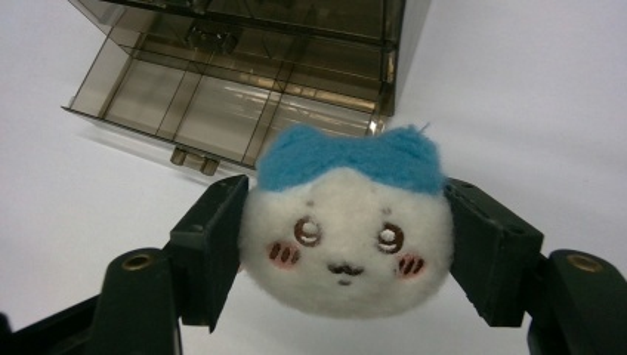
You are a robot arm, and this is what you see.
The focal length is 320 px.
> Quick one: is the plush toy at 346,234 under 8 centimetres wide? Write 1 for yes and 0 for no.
1
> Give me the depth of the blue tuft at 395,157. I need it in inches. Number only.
2.7
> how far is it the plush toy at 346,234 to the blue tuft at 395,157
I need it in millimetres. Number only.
20
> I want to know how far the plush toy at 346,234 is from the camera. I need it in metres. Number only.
0.067
